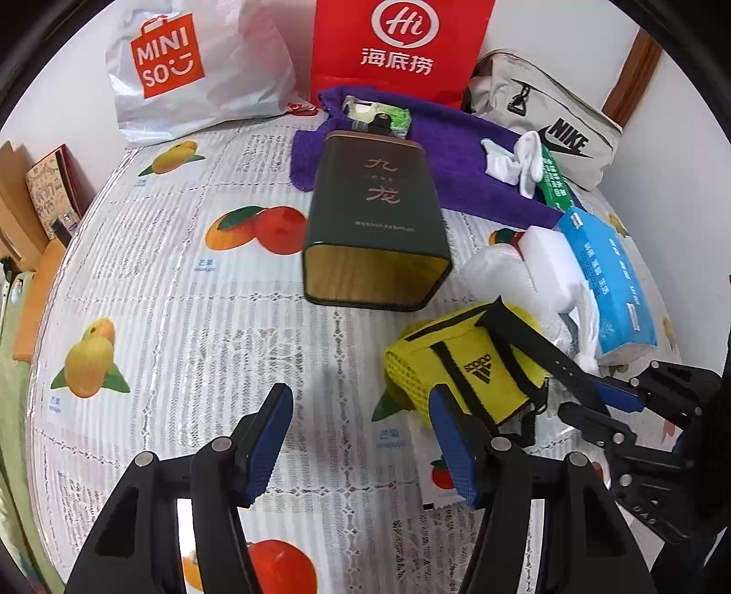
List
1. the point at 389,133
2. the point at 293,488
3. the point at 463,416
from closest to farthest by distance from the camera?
the point at 463,416
the point at 293,488
the point at 389,133

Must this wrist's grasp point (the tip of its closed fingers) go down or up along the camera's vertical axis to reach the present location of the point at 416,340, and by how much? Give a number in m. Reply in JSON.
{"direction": "up", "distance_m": 0.022}

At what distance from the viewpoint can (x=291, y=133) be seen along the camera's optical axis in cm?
27.3

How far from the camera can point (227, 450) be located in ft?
0.233

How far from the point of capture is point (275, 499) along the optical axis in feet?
0.409

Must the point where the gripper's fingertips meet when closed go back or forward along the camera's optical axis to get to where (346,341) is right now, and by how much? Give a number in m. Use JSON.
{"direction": "forward", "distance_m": 0.044}

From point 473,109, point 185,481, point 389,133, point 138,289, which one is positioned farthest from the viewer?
point 473,109

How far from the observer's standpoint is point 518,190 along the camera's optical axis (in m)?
0.286

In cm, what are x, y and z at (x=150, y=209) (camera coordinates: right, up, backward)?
(-20.1, 10.3, -19.8)

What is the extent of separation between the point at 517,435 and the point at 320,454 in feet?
0.426

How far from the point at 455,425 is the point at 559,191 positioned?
0.342 metres

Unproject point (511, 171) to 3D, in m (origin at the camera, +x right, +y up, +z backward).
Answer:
(0.184, 0.178, -0.272)

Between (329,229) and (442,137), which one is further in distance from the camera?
(442,137)

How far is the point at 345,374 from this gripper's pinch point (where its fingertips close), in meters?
0.035

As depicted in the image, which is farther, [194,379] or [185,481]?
[194,379]

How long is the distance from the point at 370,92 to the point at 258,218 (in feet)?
0.861

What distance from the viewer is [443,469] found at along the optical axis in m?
0.139

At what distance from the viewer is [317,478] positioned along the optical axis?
0.134 metres

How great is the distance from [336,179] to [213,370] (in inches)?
5.33

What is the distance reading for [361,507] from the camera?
0.130 meters

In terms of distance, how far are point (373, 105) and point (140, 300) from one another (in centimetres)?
33.0

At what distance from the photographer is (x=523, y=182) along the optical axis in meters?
0.271

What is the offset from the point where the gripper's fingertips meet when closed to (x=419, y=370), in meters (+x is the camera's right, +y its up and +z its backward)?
(0.031, 0.007, -0.013)

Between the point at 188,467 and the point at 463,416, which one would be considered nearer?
the point at 188,467

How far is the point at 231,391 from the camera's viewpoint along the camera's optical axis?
14.8 cm

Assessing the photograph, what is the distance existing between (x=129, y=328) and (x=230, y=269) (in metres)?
0.090

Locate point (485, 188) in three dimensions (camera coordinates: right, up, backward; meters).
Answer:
(0.116, 0.120, -0.221)
